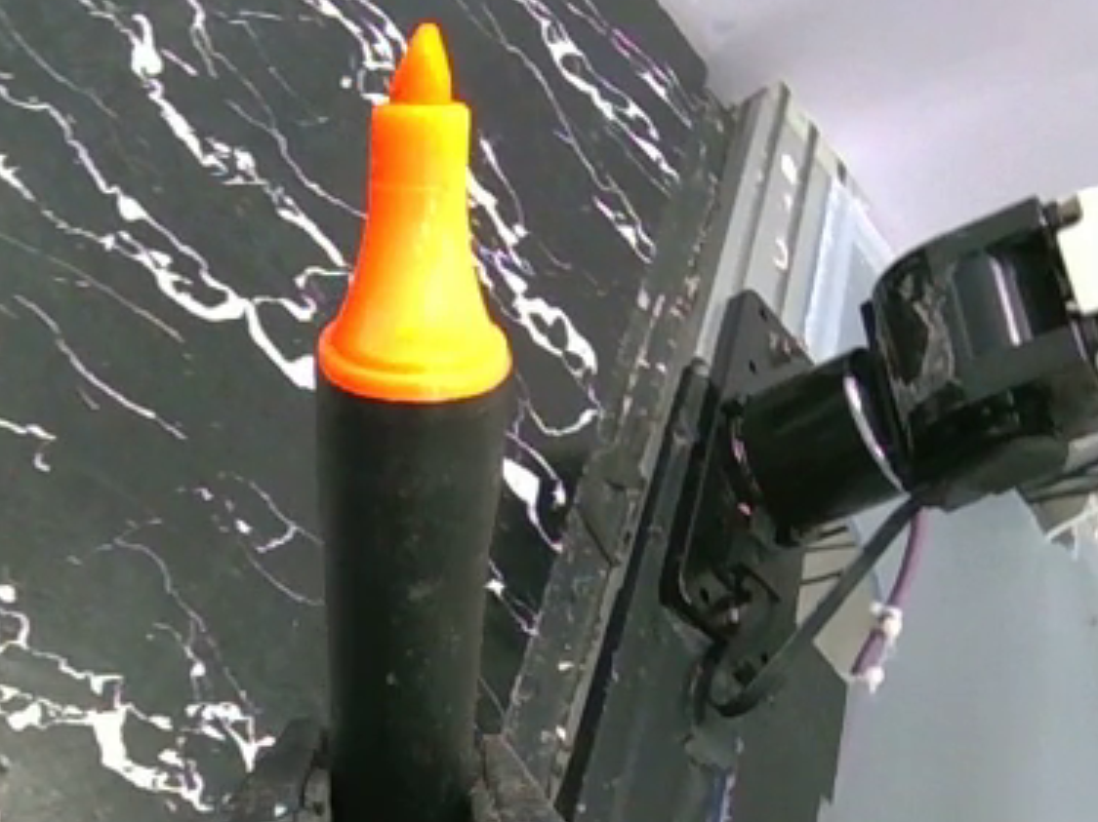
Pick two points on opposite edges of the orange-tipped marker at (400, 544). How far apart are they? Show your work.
Real span ≈ 1.4 cm
Edges: (326, 544), (490, 544)
Span in pixels = 490 − 326 = 164 px
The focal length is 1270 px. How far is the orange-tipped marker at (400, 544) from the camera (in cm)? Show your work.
Distance from the camera = focal length × real span / span in pixels = 1270 × 1.4 / 164 = 10.8 cm
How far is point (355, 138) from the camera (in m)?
0.427
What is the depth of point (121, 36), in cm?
36.4
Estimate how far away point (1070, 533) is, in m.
0.820
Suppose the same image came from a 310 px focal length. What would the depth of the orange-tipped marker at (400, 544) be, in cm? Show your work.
Distance from the camera = focal length × real span / span in pixels = 310 × 1.4 / 164 = 2.6 cm
